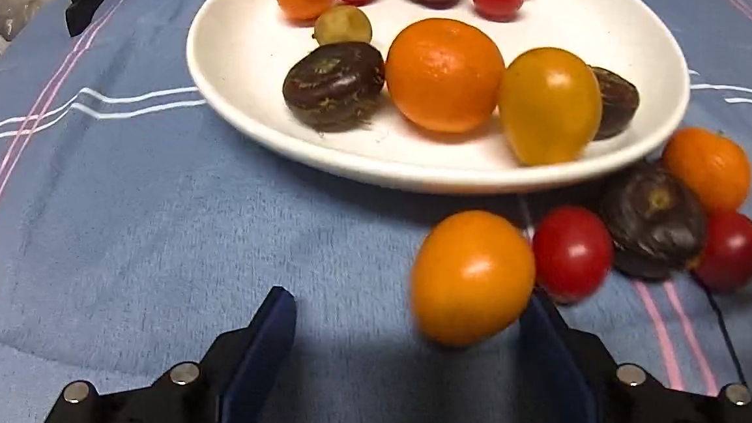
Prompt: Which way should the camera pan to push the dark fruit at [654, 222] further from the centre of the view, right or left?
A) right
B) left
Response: B

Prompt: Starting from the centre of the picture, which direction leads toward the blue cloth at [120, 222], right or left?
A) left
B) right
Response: A

